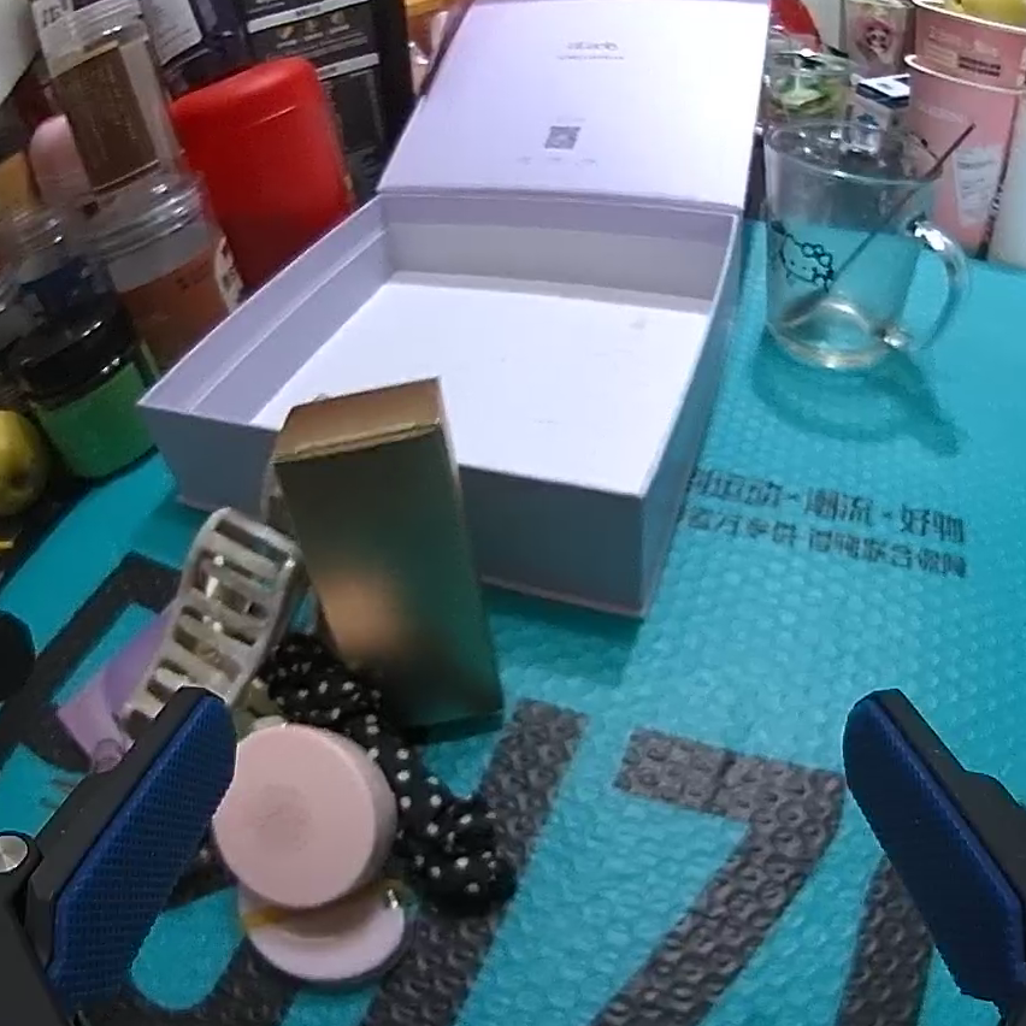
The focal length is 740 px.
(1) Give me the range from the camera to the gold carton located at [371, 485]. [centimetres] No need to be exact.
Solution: The depth is 18 cm.
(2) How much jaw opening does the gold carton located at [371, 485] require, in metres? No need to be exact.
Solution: Around 0.04 m across.
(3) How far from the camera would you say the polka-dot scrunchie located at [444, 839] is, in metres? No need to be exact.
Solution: About 0.18 m.
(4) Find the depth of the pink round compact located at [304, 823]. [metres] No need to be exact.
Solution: Estimated at 0.17 m.
